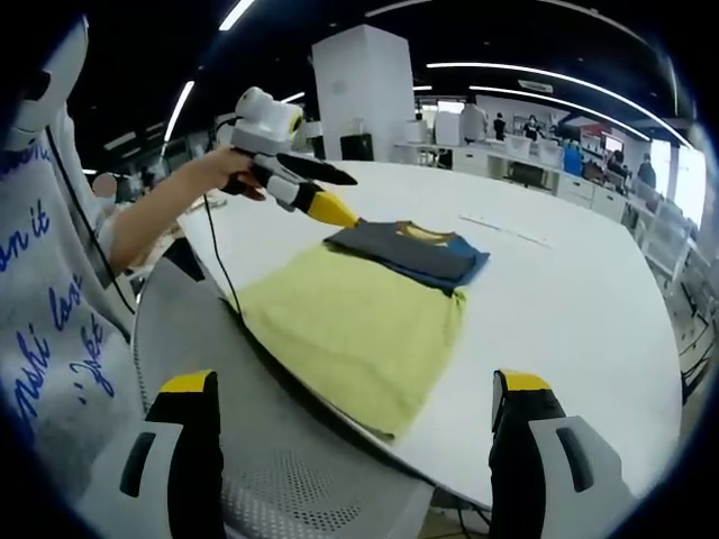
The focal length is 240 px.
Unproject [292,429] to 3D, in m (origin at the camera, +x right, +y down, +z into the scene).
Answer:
(-0.070, 0.180, 0.218)

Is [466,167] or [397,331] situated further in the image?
[466,167]

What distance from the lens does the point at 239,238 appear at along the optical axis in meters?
0.64

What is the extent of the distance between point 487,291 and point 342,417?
0.984ft

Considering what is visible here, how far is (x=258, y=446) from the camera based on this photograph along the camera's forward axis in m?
0.19

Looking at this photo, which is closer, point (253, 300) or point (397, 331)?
point (397, 331)

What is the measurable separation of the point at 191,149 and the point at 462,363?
6.84m

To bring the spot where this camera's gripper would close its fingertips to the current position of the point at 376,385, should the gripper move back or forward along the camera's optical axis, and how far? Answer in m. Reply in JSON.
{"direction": "forward", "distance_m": 0.120}

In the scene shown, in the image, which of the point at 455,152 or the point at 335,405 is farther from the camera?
the point at 455,152

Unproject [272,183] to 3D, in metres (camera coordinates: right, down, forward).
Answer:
(-0.082, -0.086, 0.216)

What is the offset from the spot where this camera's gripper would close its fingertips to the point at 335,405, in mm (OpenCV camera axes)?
(-33, 94, 103)

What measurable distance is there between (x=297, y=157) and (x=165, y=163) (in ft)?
21.35

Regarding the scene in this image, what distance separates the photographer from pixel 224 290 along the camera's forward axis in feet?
1.42

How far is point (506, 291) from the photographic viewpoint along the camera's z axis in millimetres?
351

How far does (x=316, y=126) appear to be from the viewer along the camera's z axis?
11.137 ft

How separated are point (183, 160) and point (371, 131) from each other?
5.00 meters

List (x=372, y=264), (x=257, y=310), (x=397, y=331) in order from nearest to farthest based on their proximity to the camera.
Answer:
(x=397, y=331), (x=257, y=310), (x=372, y=264)

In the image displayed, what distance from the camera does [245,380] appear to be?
27.2cm

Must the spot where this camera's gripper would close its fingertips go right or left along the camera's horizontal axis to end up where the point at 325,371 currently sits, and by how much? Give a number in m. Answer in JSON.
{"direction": "left", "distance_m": 0.048}

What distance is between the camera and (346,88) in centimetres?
251.7

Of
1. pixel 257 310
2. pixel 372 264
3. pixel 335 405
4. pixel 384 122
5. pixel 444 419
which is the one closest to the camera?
pixel 444 419

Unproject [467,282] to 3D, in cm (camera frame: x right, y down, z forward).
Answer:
(19.2, 2.1, 37.4)

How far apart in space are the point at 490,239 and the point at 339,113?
125.50 inches

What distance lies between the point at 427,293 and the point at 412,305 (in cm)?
3.8

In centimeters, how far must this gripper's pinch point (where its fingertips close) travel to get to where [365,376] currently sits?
14.9

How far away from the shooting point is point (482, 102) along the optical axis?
4628 mm

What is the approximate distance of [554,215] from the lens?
1.976 ft
